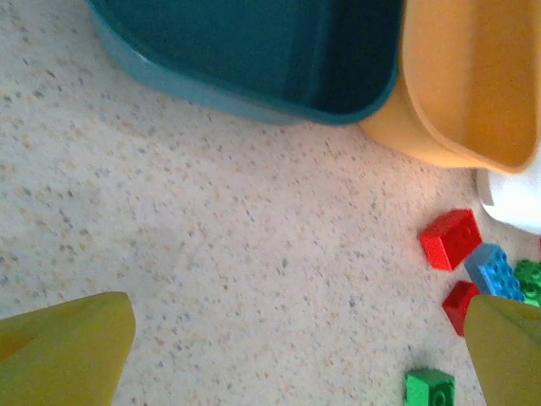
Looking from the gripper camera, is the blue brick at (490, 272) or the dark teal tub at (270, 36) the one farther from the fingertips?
the blue brick
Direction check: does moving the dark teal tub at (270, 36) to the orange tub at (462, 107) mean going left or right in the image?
right
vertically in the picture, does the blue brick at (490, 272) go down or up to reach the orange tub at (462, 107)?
up
